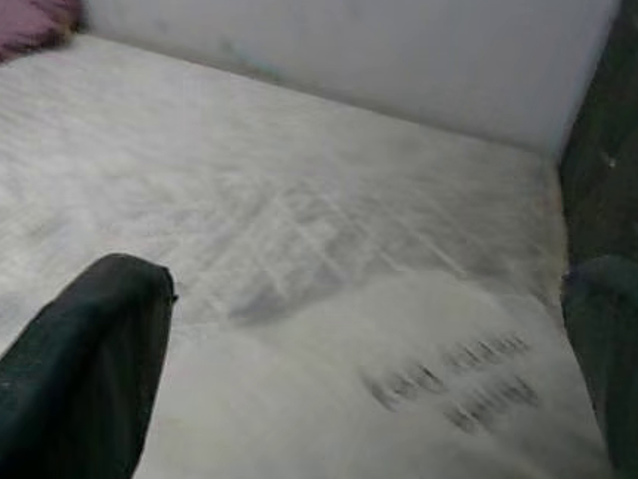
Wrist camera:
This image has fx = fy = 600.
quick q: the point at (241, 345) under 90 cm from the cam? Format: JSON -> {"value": true}
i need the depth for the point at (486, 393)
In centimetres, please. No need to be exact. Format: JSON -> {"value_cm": 44}
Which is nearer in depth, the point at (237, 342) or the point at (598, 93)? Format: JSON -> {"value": "point at (237, 342)"}
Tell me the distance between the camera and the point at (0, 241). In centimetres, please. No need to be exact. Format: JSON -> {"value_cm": 76}
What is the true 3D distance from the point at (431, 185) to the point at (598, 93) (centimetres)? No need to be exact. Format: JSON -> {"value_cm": 34}
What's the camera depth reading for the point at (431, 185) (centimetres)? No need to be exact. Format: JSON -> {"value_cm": 108}
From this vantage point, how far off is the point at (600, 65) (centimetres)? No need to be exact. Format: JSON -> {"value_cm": 113}
